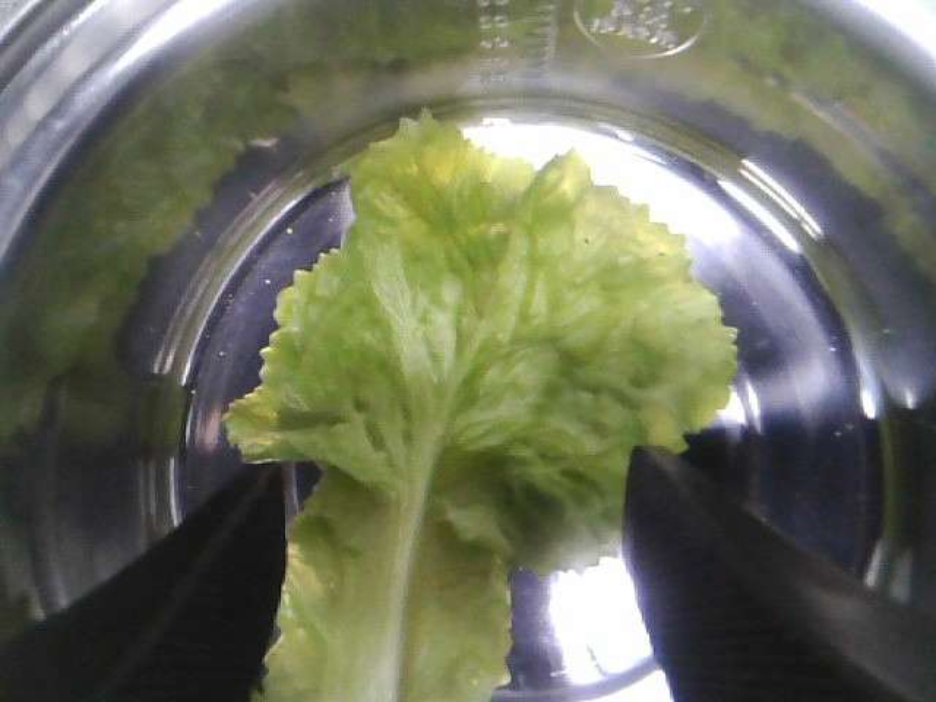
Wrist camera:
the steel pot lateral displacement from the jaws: 8.0 cm right
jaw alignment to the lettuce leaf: 0.6 cm right and 2.1 cm up
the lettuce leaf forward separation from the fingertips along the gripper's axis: 1.9 cm
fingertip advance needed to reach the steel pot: 3.2 cm
